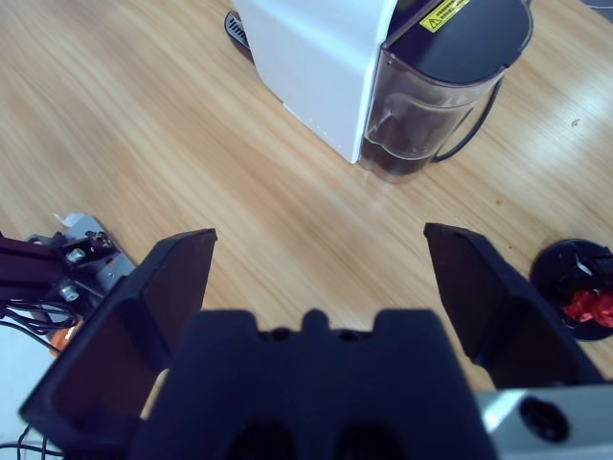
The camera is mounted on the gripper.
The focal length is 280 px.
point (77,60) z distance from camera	40.3 cm
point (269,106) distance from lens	37.4 cm
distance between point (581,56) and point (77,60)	71.0 cm
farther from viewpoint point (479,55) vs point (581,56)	point (581,56)
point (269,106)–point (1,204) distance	38.3 cm
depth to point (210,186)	35.6 cm
